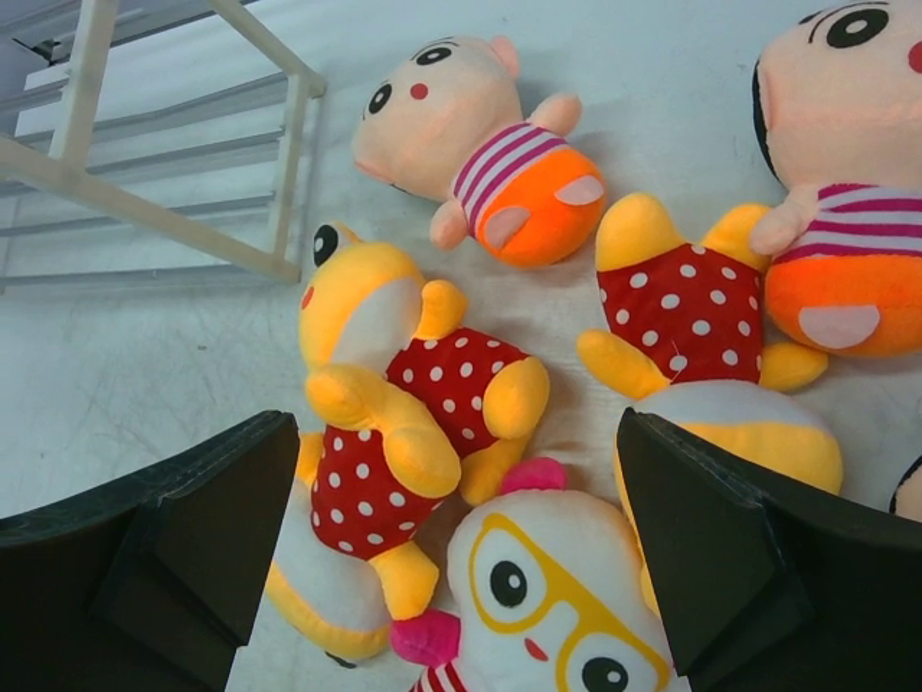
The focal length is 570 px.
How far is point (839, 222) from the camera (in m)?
0.26
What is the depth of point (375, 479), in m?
0.30
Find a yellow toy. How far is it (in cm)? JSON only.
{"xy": [683, 352], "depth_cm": 27.2}
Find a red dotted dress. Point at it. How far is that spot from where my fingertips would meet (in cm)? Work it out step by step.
Where the fingertips would meet: at (447, 415), depth ≈ 14.9 cm
Red dotted dress: at (683, 306), depth ≈ 27.7 cm
Forward = object depth - fingertip depth = 27.7 - 14.9 = 12.8 cm
Right of the fingertips ≈ 11.3 cm
Down from the fingertips ≈ -3.7 cm
Total distance = sqrt(forward^2 + right^2 + down^2) = sqrt(12.8^2 + 11.3^2 + (-3.7)^2) = 17.5 cm
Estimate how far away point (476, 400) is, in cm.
31.8
